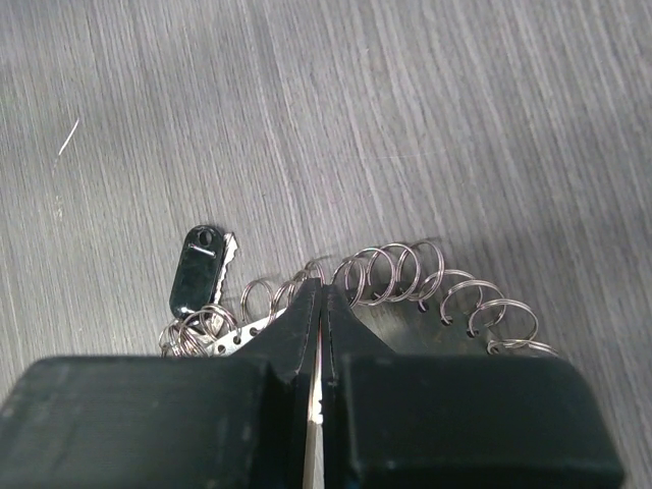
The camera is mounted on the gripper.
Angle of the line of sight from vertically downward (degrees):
21
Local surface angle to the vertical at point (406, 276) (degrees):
90
